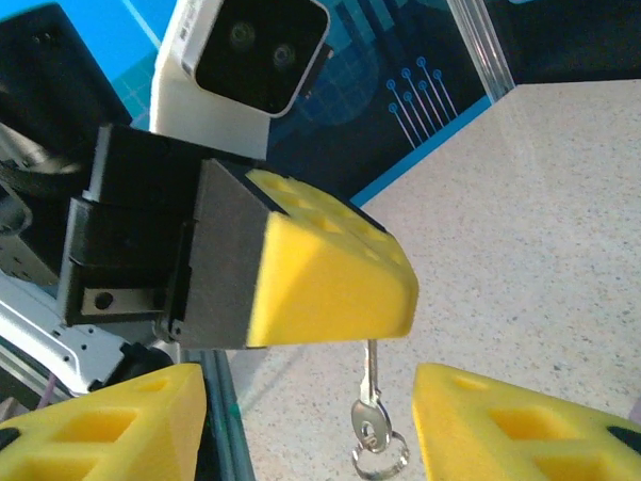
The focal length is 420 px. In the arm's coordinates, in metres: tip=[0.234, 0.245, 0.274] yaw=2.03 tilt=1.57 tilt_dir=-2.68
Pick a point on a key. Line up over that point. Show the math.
Key: at (368, 401)
Where the gripper would land: (366, 453)
Error right in the image ≈ 0.006 m
Error up in the image ≈ 0.007 m
Image right, in the arm's axes = (cos(yaw), sin(yaw)) = (cos(2.03), sin(2.03)) = (-0.443, 0.896)
Image up, in the arm's axes = (-sin(yaw), cos(yaw)) = (-0.896, -0.443)
Move = error right × image right + error up × image up = 0.006 × (-0.443, 0.896) + 0.007 × (-0.896, -0.443) = (-0.009, 0.002) m
New position = tip + move = (0.234, 0.245) + (-0.009, 0.002) = (0.225, 0.247) m
Distance to move = √((-0.009)² + 0.002²) = 0.009 m
Lined up to begin with (within 0.02 m)? 0.009 < 0.02, so yes
